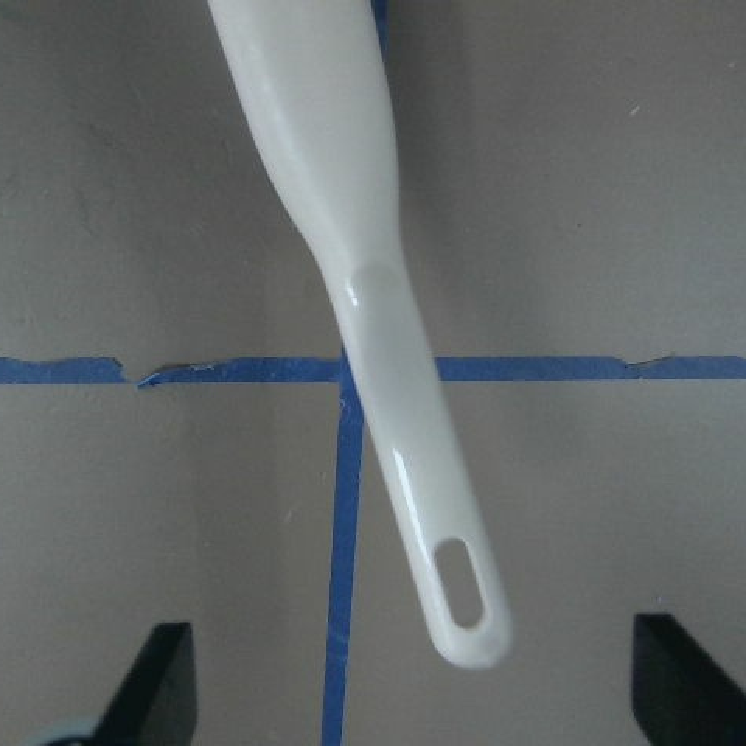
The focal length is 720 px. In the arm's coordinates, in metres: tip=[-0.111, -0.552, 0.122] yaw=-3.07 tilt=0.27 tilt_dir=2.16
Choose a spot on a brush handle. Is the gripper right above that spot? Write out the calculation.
Brush handle: at (305, 61)
Going straight down, the gripper lands at: (343, 420)
Gap right in the picture ≈ -0.013 m
Gap up in the picture ≈ 0.122 m
Picture right, in the arm's axes = (cos(yaw), sin(yaw)) = (cos(-3.07), sin(-3.07)) = (-0.997, -0.072)
Picture up, in the arm's axes = (-sin(yaw), cos(yaw)) = (0.072, -0.997)
Move = gap right × picture right + gap up × picture up = -0.013 × (-0.997, -0.072) + 0.122 × (0.072, -0.997) = (0.022, -0.121) m
New position = tip + move = (-0.111, -0.552) + (0.022, -0.121) = (-0.089, -0.673) m
Distance to move = √(0.022² + (-0.121)²) = 0.123 m
Lined up (within 0.02 m)? 0.123 ≥ 0.02, so no
